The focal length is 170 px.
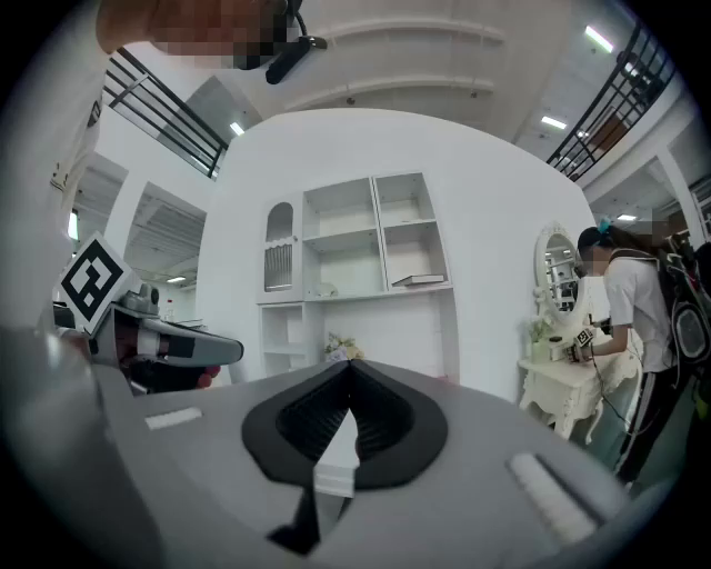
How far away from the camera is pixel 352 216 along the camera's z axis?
1.07 m

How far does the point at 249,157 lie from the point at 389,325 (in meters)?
2.09

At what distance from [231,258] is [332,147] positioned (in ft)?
4.08

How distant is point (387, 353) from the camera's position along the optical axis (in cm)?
92.6

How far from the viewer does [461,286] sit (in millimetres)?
886

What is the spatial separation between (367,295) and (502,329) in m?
0.87

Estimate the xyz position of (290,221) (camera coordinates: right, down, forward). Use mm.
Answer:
(-357, -332, 888)

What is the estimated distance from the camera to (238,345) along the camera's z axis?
0.15 metres

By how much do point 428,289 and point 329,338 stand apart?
2.038ft

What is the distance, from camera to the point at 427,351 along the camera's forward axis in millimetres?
881

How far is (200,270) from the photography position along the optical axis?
4.294 ft

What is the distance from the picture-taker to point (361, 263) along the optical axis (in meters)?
1.02

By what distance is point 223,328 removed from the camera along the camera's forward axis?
116.3 cm

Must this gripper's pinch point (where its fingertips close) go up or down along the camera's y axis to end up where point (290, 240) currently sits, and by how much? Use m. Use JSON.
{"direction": "up", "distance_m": 0.268}

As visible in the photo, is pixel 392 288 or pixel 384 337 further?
pixel 384 337

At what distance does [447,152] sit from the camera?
1.00m

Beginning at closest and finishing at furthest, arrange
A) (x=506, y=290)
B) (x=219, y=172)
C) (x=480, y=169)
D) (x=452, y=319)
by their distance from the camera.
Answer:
(x=452, y=319), (x=506, y=290), (x=480, y=169), (x=219, y=172)

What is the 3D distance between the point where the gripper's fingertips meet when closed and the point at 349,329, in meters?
0.91

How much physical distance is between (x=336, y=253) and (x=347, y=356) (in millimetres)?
620

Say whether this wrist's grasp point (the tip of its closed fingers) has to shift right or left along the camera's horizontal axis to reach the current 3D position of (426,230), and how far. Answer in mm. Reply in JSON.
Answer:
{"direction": "right", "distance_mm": 389}

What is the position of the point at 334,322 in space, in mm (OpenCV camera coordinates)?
(-116, 259, 1006)

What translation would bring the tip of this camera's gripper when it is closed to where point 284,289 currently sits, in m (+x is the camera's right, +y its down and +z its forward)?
(-0.349, -0.006, 0.727)

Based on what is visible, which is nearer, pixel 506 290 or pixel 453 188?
pixel 506 290

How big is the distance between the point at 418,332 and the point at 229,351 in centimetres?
94.1

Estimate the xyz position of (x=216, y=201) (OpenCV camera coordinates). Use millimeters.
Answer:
(-1457, -834, 1388)

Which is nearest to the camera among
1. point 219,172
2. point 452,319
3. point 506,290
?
point 452,319
